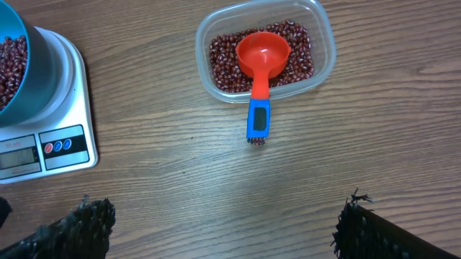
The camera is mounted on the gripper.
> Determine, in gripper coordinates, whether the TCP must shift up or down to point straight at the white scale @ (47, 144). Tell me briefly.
You'd move down.
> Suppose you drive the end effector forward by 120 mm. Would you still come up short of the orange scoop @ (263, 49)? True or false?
true
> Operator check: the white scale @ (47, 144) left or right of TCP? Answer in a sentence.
With the gripper as reference, the white scale @ (47, 144) sits to the left.
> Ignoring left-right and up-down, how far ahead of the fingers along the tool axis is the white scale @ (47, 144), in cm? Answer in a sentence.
The forward offset of the white scale @ (47, 144) from the gripper's fingertips along the gripper's pointing direction is 22.0 cm.
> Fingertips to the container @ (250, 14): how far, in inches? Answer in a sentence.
Measured at the fingertips, my distance to the container @ (250, 14) is 10.4 in.
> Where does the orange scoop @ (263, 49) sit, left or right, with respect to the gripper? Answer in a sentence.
Aligning the TCP with the orange scoop @ (263, 49) requires a shift to the right.
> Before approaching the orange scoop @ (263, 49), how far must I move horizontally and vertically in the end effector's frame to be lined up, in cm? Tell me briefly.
Shift 4.5 cm to the right and 3.7 cm up.
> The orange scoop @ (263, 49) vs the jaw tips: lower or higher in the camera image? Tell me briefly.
In the camera image, the orange scoop @ (263, 49) appears higher than the jaw tips.
